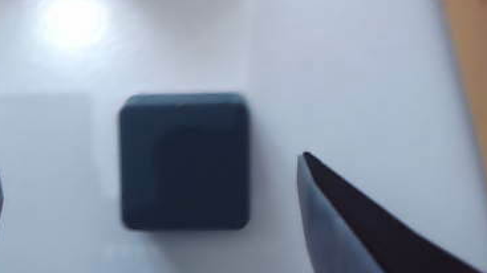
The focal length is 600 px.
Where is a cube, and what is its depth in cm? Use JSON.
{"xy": [182, 141], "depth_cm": 14.8}
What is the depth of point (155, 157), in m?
0.150
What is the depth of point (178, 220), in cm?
15.0
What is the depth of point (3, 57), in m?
0.168
